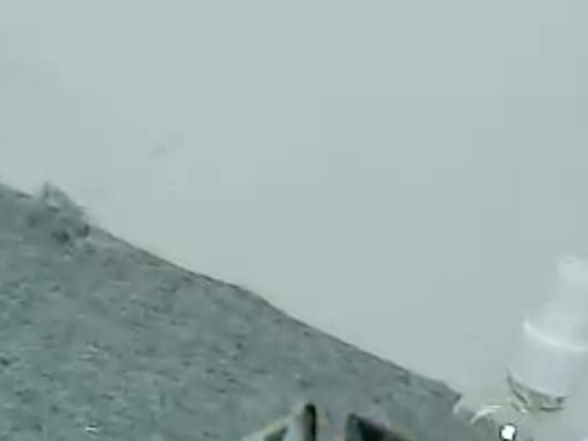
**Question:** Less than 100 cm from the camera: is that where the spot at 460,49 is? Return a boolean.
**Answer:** true

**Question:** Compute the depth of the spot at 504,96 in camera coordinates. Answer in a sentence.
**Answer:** I'd estimate 49.5 cm.

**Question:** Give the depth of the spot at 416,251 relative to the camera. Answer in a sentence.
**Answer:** The camera is 53.8 cm from the spot at 416,251.

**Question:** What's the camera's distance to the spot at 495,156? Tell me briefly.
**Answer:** Roughly 50.7 cm from the viewpoint.

